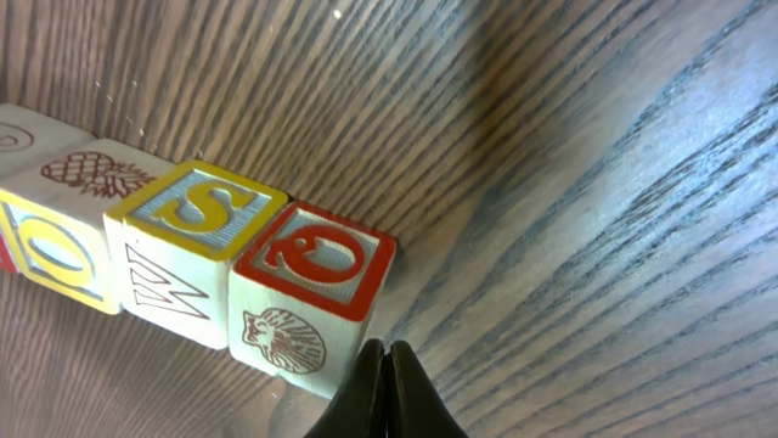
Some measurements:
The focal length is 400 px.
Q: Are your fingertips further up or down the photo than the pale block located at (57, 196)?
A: The fingertips are further down in the photo.
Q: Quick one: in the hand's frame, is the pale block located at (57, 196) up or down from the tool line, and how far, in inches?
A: Move 1.5 inches up.
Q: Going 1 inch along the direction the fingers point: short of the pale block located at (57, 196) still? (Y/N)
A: N
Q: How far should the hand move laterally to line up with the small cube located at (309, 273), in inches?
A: I'd say 0.6 inches to the left.
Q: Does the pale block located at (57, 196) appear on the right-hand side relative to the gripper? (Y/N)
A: N
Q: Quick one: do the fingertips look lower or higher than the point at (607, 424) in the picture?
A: In the picture, the fingertips appear higher than the point at (607, 424).
